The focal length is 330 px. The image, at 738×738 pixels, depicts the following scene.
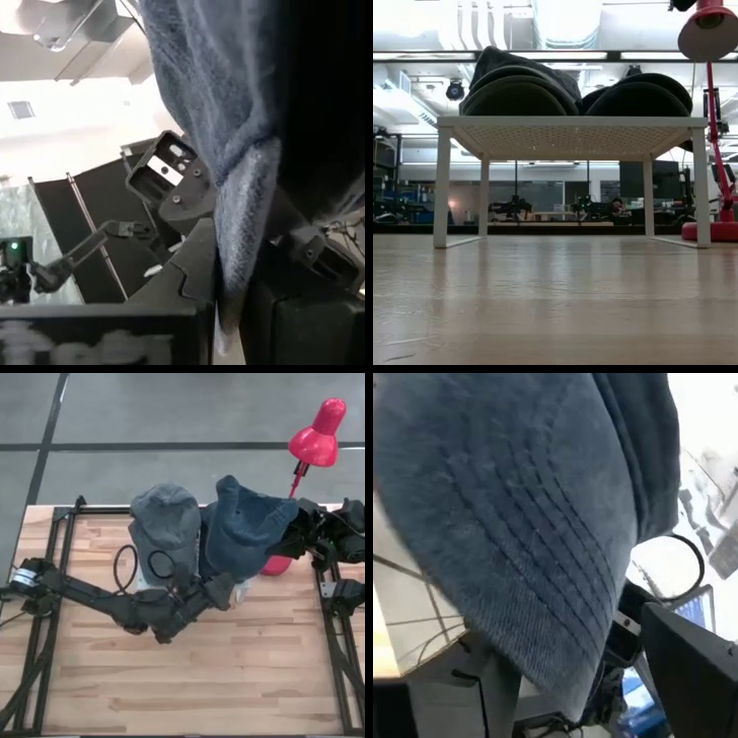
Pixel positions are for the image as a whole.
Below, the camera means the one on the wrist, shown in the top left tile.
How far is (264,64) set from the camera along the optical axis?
0.06 metres

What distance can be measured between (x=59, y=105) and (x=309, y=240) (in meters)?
3.87

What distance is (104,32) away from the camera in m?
2.52

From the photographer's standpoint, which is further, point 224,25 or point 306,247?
point 306,247

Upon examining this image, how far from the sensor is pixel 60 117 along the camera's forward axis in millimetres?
3643

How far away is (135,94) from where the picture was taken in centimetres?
412.1

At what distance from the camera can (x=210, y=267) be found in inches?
2.86

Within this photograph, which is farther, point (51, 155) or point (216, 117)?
point (51, 155)

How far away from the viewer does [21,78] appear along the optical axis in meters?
3.64

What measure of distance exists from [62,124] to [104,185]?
947 mm

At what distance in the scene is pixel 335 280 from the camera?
0.23m

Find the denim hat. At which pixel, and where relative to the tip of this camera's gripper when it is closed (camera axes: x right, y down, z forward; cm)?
[243,219], offset (-0.2, -1.0, -4.1)

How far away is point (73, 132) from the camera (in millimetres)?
3641

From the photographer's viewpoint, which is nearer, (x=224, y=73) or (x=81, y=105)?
(x=224, y=73)

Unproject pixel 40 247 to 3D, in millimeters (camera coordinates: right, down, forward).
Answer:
(-1016, 468, 2400)

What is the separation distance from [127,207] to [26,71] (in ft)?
6.02

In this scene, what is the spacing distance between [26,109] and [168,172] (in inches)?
148.13

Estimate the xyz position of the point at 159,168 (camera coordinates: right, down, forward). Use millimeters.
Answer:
(-16, -11, 244)
